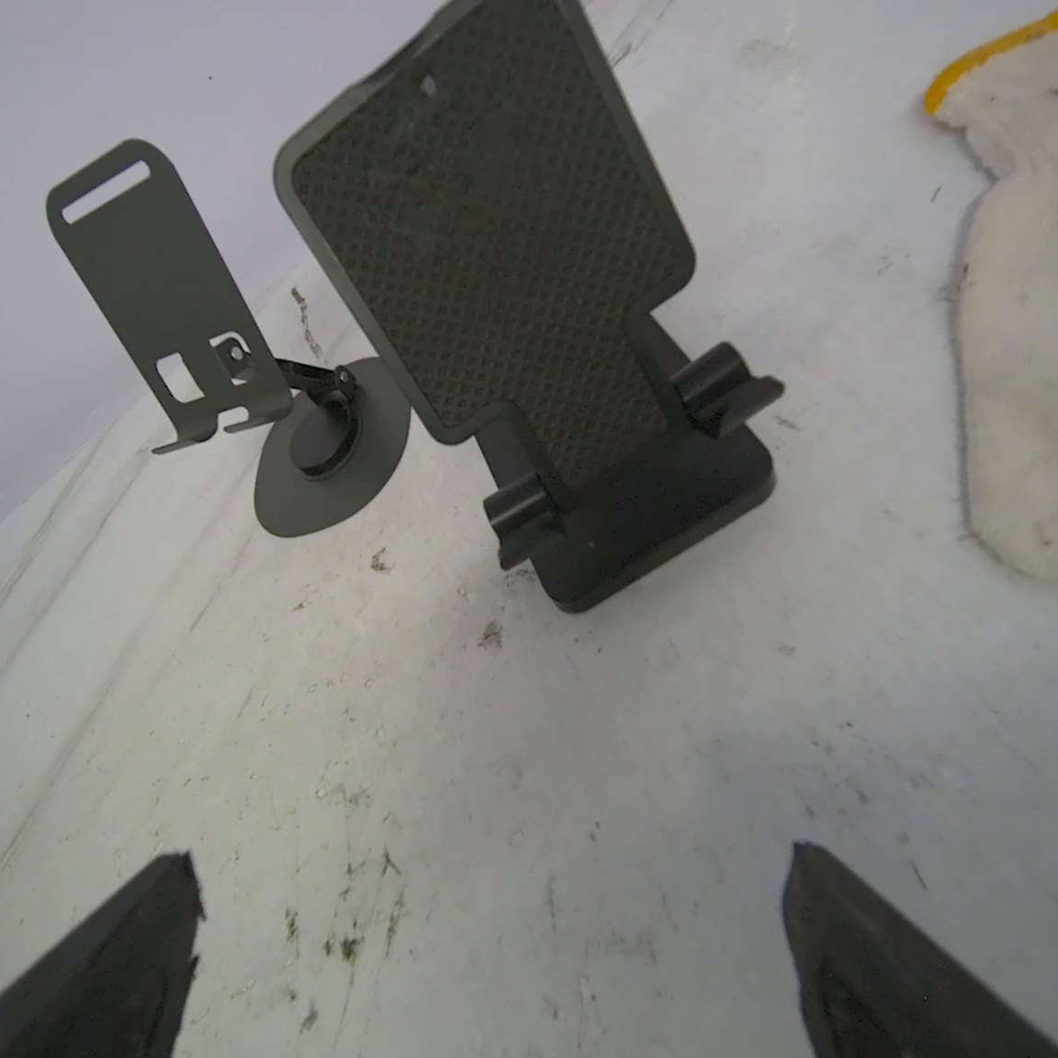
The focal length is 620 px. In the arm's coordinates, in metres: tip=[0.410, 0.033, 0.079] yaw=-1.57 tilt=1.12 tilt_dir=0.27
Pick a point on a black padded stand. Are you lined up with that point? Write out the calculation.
Black padded stand: pixel (470, 184)
Where the gripper would land if lowered vertically: (610, 906)
Error right in the picture ≈ 0.018 m (measured parallel to the ground, though from here the point appears left of the landing spot)
Error up in the picture ≈ 0.115 m
Picture right, in the arm's axes = (cos(yaw), sin(yaw)) = (cos(-1.57), sin(-1.57)) = (0.001, -1.000)
Picture up, in the arm's axes = (-sin(yaw), cos(yaw)) = (1.000, 0.001)
Move = error right * picture right + error up * picture up = 0.018 * (0.001, -1.000) + 0.115 * (1.000, 0.001) = (0.115, -0.018) m
Goal = tip + move = (0.410, 0.033) + (0.115, -0.018) = (0.525, 0.015) m
Distance to move = sqrt(0.115^2 + (-0.018)^2) = 0.116 m
Lined up (within 0.02 m)? 0.116 >= 0.02, so no
